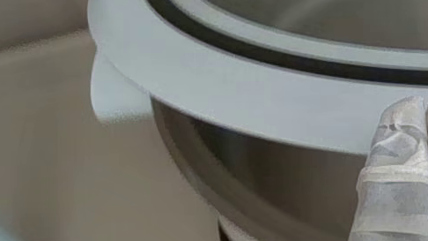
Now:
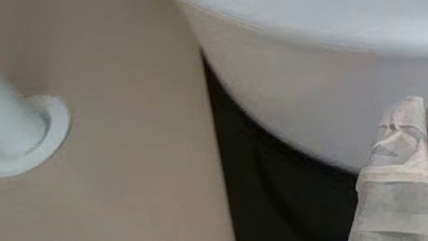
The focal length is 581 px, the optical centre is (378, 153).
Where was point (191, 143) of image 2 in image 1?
out of view
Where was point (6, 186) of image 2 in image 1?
out of view
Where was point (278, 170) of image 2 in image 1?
out of view
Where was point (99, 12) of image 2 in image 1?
[116, 154]
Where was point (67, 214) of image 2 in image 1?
out of view
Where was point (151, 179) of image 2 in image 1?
out of view
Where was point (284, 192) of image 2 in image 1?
out of view
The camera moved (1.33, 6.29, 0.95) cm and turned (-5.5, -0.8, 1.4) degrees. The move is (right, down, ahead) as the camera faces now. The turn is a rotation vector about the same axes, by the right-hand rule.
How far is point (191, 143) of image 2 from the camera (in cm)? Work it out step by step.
Match in image 1: out of view, so can't triangulate
Depth by eye: about 32.3 cm
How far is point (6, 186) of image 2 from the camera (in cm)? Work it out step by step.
Match in image 1: out of view, so can't triangulate
Depth by eye: about 32.2 cm
